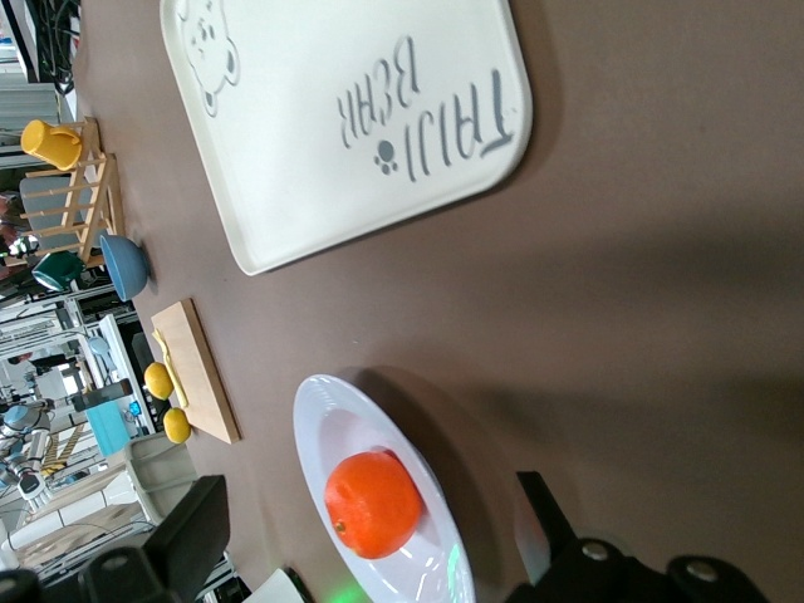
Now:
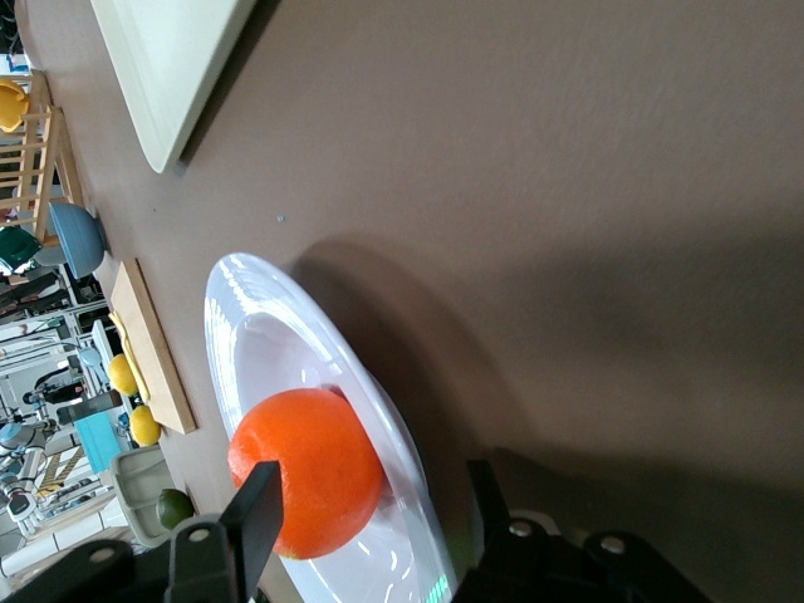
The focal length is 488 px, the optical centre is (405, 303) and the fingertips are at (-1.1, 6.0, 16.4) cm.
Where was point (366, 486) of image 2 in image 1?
[413, 515]
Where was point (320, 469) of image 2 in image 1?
[388, 507]
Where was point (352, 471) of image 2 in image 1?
[406, 507]
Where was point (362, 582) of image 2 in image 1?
[405, 573]
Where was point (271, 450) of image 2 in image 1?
[360, 497]
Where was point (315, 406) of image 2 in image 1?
[383, 468]
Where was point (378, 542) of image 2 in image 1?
[416, 546]
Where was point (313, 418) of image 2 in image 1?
[382, 476]
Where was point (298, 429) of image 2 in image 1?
[374, 483]
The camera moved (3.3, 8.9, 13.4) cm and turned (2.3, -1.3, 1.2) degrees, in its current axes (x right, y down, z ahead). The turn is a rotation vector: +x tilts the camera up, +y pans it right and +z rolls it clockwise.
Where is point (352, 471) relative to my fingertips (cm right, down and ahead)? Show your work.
Same point in image 1: (406, 507)
Lens distortion: small
Corrected for the turn = (406, 507) rotated by (-2.3, 1.3, -1.2) degrees = (422, 530)
Parallax in x = 422 - 352 = 70 px
Pixels from centre = 422 - 405 = 17 px
Depth = (focal length * move right - pixels from centre * move ahead) / parallax = (488 * 3.3 - 17 * 13.4) / 70 = (1610.4 - 227.8) / 70 = 1382.6 / 70 = 19.8 cm
Right of the camera = (x - centre x) * depth / focal length = (352 - 405) * 19.8 / 488 = -2.2 cm
Down from the camera = (y - centre y) * depth / focal length = (471 - 303) * 19.8 / 488 = 6.8 cm
From the fingertips = (right, down, depth) - fingertips = (-2.2, 6.8, 19.8) - (-1.1, 6.0, 16.4) = (-1.1, 0.8, 3.4) cm
Between the fingers? no
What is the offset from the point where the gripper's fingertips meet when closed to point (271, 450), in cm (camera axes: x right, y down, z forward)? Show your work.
Same point in image 1: (360, 497)
Lens distortion: small
Corrected for the turn = (360, 497) rotated by (-2.3, 1.3, -1.2) degrees = (375, 521)
Parallax in x = 375 - 271 = 104 px
Pixels from centre = 375 - 405 = -30 px
Depth = (focal length * move right - pixels from centre * move ahead) / parallax = (488 * 3.3 - (-30) * 13.4) / 104 = (1610.4 - (-402)) / 104 = 2012.4 / 104 = 19.4 cm
Right of the camera = (x - centre x) * depth / focal length = (271 - 405) * 19.4 / 488 = -5.3 cm
Down from the camera = (y - centre y) * depth / focal length = (450 - 303) * 19.4 / 488 = 5.8 cm
From the fingertips = (right, down, depth) - fingertips = (-5.3, 5.8, 19.4) - (-1.1, 6.0, 16.4) = (-4.2, -0.2, 3.0) cm
Between the fingers? no
